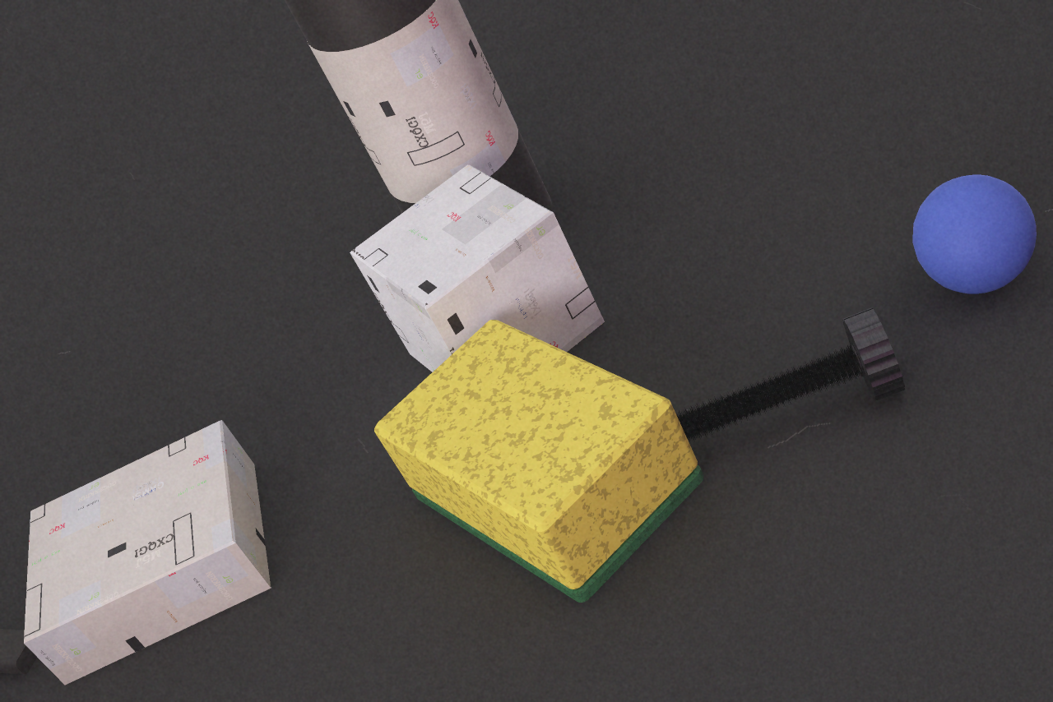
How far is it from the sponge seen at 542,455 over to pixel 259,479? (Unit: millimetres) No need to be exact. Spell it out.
One hundred fifty-six millimetres.
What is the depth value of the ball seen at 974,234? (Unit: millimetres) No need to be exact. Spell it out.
Four hundred eighty-two millimetres.
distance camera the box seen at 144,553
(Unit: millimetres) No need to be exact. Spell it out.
Five hundred thirty-three millimetres.
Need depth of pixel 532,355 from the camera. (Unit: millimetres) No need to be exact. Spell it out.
Five hundred twelve millimetres.
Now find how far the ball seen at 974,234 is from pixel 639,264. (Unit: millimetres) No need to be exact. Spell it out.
One hundred forty-eight millimetres.
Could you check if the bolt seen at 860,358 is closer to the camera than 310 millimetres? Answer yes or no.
No.
